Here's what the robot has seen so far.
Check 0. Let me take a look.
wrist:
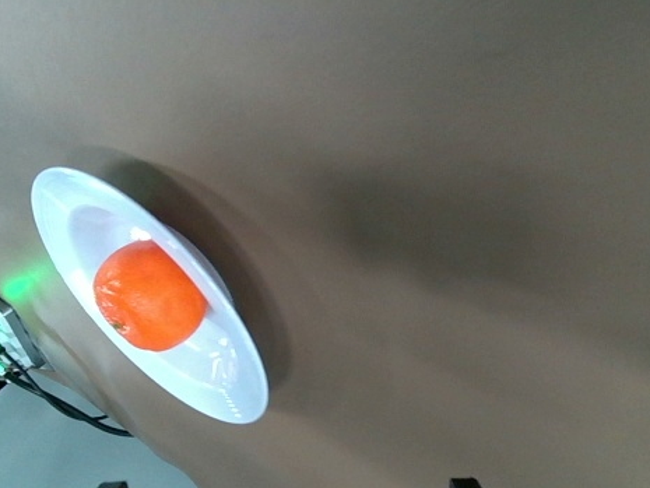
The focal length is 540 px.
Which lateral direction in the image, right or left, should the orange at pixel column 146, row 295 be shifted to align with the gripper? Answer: right
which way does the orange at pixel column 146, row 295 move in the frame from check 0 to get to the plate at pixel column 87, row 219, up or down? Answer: up
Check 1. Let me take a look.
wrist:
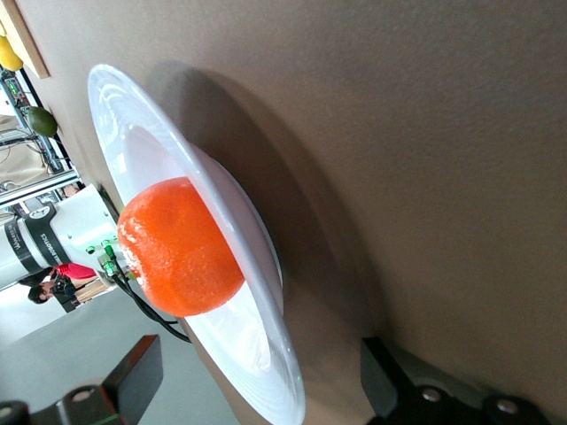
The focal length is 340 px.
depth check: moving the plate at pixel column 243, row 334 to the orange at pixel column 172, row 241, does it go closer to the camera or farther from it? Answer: closer
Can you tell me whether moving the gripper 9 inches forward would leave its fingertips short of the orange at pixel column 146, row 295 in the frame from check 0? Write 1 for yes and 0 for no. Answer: 0
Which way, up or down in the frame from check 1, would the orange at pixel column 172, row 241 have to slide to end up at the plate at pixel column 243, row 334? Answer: down
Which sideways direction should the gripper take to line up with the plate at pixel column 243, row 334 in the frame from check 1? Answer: left
